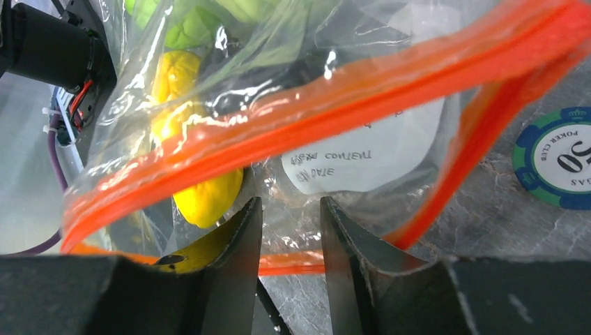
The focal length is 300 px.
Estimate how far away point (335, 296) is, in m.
0.095
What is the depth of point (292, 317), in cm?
17.4
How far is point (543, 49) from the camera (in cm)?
12.7
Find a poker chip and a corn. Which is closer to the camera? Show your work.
Poker chip: pixel (558, 158), depth ≈ 11.8 cm
Corn: pixel (205, 199), depth ≈ 16.7 cm
Comparison: 11.8 < 16.7
Closer: poker chip
